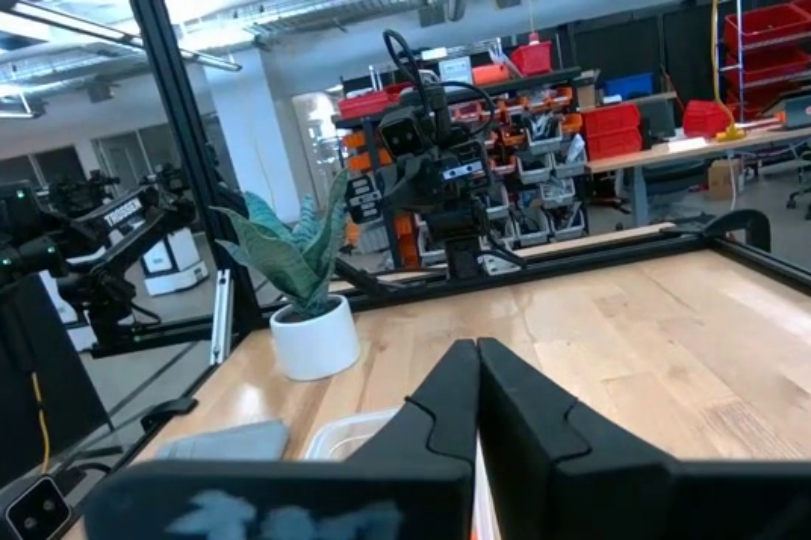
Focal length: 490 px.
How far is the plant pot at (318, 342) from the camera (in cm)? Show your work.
Real span ~ 9.4 cm
Opposite edges: (276, 349), (354, 330)
Span in pixels = sqrt((354 - 276)**2 + (349 - 330)**2) = 80 px
Distance = focal length * real span / span in pixels = 490 * 9.4 / 80 = 57.6 cm
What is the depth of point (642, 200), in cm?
258.4
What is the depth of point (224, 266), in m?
0.749
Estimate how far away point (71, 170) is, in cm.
455.1
